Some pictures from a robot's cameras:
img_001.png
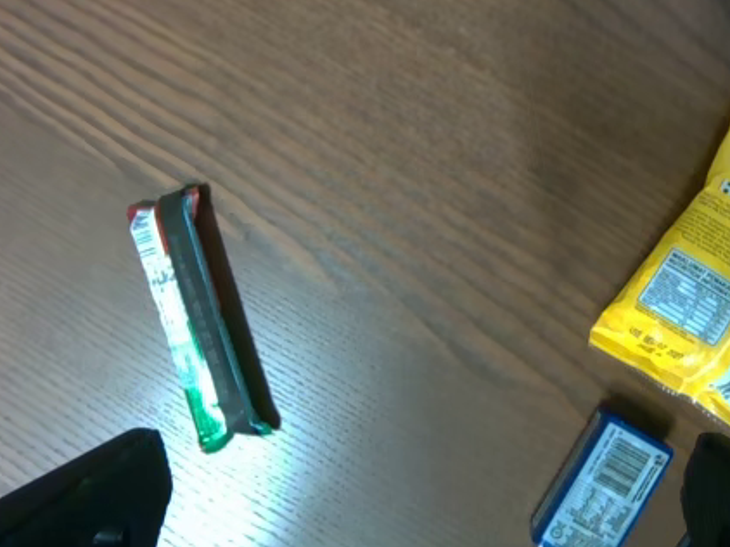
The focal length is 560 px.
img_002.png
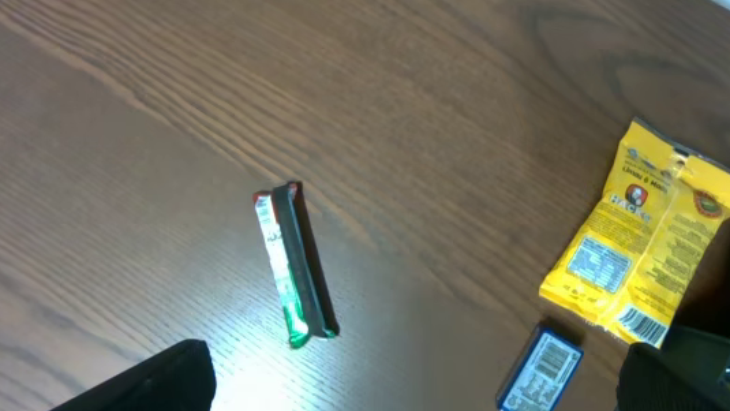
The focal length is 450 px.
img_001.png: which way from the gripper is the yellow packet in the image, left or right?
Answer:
Right.
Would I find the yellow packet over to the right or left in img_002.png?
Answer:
Right.
